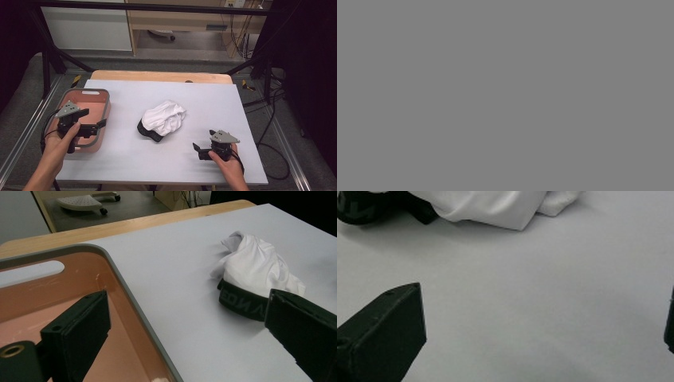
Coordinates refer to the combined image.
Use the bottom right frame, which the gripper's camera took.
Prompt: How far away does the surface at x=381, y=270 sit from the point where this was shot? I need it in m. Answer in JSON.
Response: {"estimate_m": 0.178}

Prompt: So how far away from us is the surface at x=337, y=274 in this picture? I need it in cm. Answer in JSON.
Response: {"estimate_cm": 17.6}

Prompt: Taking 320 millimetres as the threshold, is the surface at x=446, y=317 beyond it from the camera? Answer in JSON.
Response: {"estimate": false}

